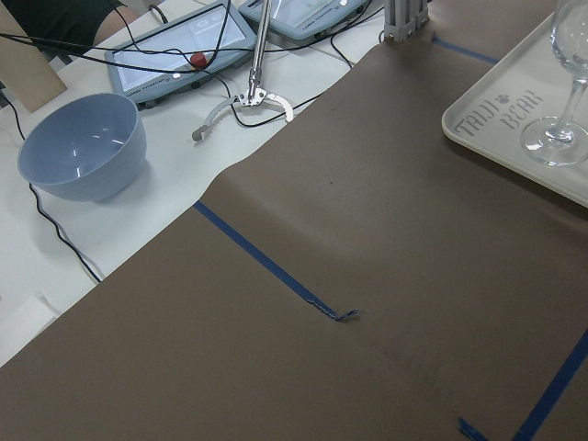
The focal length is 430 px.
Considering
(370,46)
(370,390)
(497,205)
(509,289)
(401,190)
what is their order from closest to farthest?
(370,390)
(509,289)
(497,205)
(401,190)
(370,46)

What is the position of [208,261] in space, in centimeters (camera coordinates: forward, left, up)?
(46.9, 9.5, -4.2)

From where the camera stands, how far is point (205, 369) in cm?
40.0

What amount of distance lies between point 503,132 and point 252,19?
1.955 feet

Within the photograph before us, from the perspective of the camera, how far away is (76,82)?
0.927m

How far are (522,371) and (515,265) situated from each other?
97 millimetres

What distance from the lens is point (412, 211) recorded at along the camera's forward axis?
0.451m

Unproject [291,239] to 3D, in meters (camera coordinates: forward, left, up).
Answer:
(0.463, 0.003, -0.018)

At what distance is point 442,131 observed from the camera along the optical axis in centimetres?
50.5

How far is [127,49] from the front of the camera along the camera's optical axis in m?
0.912

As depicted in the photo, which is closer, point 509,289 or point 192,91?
point 509,289

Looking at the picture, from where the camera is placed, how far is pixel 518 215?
0.424 meters

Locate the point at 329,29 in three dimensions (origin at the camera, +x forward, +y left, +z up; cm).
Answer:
(83.1, -6.8, 37.6)

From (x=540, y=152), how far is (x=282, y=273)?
0.304 metres

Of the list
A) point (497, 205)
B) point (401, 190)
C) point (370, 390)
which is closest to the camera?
point (370, 390)

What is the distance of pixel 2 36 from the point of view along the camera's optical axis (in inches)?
30.92

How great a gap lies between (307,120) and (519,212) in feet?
0.912

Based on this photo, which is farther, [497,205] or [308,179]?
[308,179]

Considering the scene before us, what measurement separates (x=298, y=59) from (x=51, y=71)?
1.694ft

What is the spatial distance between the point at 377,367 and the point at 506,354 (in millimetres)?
107

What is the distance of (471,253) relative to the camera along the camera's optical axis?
0.411 meters

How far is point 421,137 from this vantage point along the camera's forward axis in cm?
50.7
